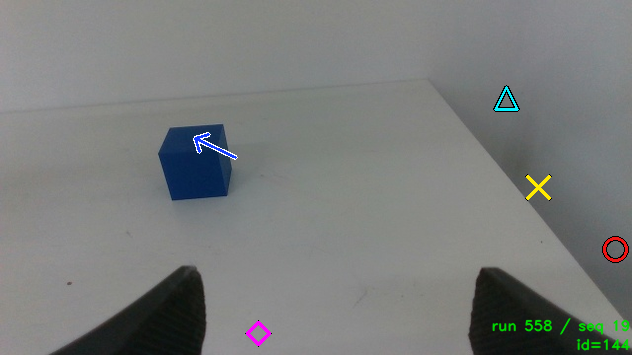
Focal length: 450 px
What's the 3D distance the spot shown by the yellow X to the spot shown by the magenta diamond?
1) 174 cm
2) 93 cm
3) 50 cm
3) 50 cm

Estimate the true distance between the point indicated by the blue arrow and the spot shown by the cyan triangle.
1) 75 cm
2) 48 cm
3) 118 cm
2) 48 cm

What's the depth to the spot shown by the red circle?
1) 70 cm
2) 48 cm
2) 48 cm

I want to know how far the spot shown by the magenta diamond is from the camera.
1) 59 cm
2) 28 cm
2) 28 cm

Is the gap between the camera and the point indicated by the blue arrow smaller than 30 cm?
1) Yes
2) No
2) No

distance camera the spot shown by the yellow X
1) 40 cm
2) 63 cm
2) 63 cm

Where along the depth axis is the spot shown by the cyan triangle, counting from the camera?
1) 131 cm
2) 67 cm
2) 67 cm

